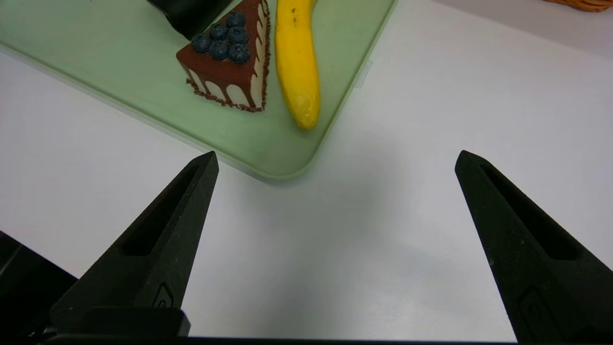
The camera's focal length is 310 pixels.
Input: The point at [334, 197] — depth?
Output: 10.1 inches
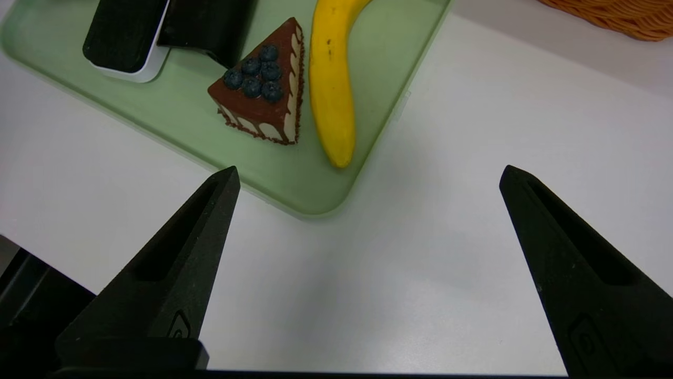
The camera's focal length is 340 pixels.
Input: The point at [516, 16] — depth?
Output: 11.9 inches
